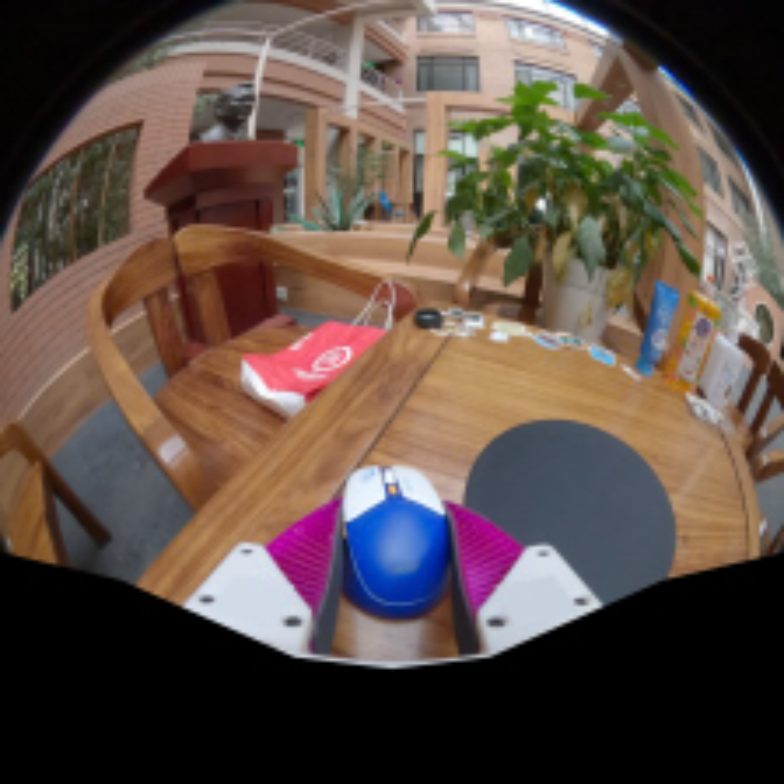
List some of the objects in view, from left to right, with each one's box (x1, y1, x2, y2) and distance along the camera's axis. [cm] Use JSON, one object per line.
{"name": "wooden chair", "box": [88, 224, 385, 508], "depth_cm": 48.8}
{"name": "red wooden podium", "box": [144, 140, 298, 340], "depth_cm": 99.3}
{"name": "red and white bag", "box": [242, 280, 396, 416], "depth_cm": 52.7}
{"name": "small black round object", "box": [413, 308, 444, 329], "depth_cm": 43.8}
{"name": "small sticker", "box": [462, 312, 483, 329], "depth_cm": 47.9}
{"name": "round black mouse pad", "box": [466, 420, 676, 602], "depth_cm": 21.1}
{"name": "small sticker", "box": [532, 332, 560, 350], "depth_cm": 44.2}
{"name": "small sticker", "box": [588, 346, 616, 368], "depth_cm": 42.2}

